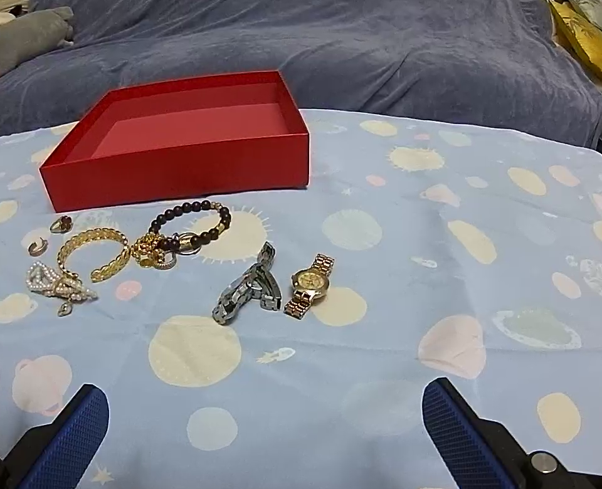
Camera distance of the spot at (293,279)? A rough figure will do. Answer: Around 24 cm.
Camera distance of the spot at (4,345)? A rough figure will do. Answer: Around 19 cm.
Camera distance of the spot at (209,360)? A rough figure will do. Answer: Around 20 cm.
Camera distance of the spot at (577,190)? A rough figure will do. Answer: Around 38 cm.
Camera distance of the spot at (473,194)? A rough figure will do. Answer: Around 35 cm.
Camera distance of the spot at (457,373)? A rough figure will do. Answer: Around 19 cm.
